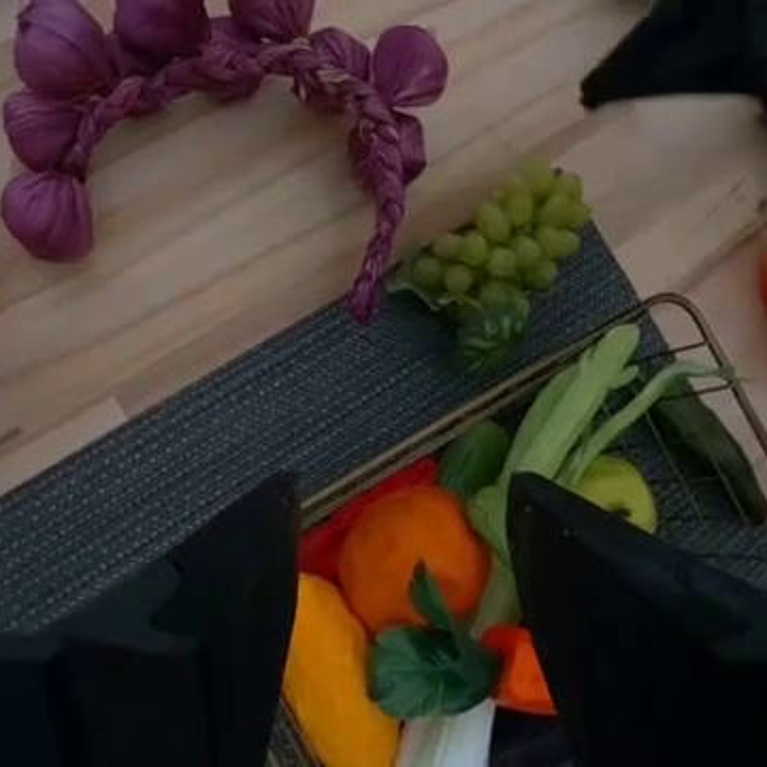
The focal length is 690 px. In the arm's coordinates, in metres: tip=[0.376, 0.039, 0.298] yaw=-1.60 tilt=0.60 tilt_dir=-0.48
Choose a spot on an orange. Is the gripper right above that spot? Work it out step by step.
Orange: pixel (410, 531)
Spot straight below the gripper: (217, 517)
Error right in the picture ~ 0.081 m
Error up in the picture ~ -0.007 m
Picture right, in the arm's axes = (cos(yaw), sin(yaw)) = (cos(-1.60), sin(-1.60)) = (-0.029, -1.000)
Picture up, in the arm's axes = (-sin(yaw), cos(yaw)) = (1.000, -0.029)
Move = error right * picture right + error up * picture up = 0.081 * (-0.029, -1.000) + (-0.007) * (1.000, -0.029) = (-0.009, -0.081) m
Goal = tip + move = (0.376, 0.039) + (-0.009, -0.081) = (0.367, -0.042) m
Distance to move = sqrt((-0.009)**2 + (-0.081)**2) = 0.081 m
Lined up (within 0.02 m)? 0.081 >= 0.02, so no
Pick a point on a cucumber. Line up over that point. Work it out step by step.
Cucumber: pixel (476, 454)
Spot straight below the gripper: (217, 517)
Error right in the picture ~ 0.144 m
Error up in the picture ~ 0.036 m
Picture right, in the arm's axes = (cos(yaw), sin(yaw)) = (cos(-1.60), sin(-1.60)) = (-0.029, -1.000)
Picture up, in the arm's axes = (-sin(yaw), cos(yaw)) = (1.000, -0.029)
Move = error right * picture right + error up * picture up = 0.144 * (-0.029, -1.000) + 0.036 * (1.000, -0.029) = (0.032, -0.145) m
Goal = tip + move = (0.376, 0.039) + (0.032, -0.145) = (0.408, -0.106) m
Distance to move = sqrt(0.032**2 + (-0.145)**2) = 0.148 m
Lined up to begin with (within 0.02 m)? 0.148 >= 0.02, so no
